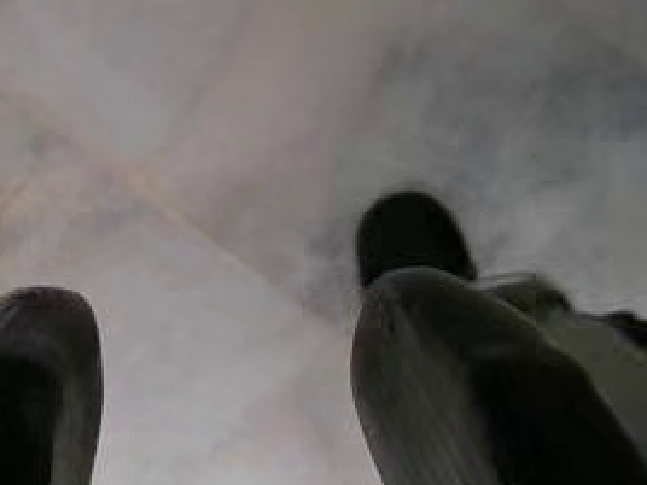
Q1. For this image, determine the depth of the point at (x=30, y=78). Answer in meters.
A1. 0.647 metres

Q2. What's the depth to the point at (x=201, y=317)? Answer in meters.
A2. 0.662 metres

Q3. The point at (x=358, y=51) is how far from the point at (x=525, y=95)? Answer in meters.
A3. 0.110 metres

